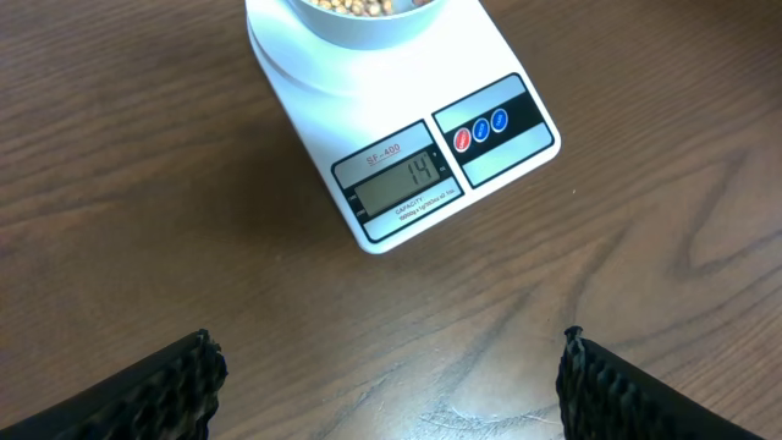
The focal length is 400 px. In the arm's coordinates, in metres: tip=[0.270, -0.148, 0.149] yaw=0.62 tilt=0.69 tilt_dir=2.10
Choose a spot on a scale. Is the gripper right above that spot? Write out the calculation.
Scale: at (403, 160)
Where the gripper would land: (373, 331)
Gap right in the picture ≈ 0.016 m
Gap up in the picture ≈ 0.104 m
Picture right, in the arm's axes = (cos(yaw), sin(yaw)) = (cos(0.62), sin(0.62)) = (0.814, 0.581)
Picture up, in the arm's axes = (-sin(yaw), cos(yaw)) = (-0.581, 0.814)
Move = gap right · picture right + gap up · picture up = 0.016 · (0.814, 0.581) + 0.104 · (-0.581, 0.814) = (-0.047, 0.094) m
Target = tip + move = (0.270, -0.148) + (-0.047, 0.094) = (0.223, -0.054) m
Distance to move = √((-0.047)² + 0.094²) = 0.105 m
Lined up (within 0.02 m)? 0.105 ≥ 0.02, so no
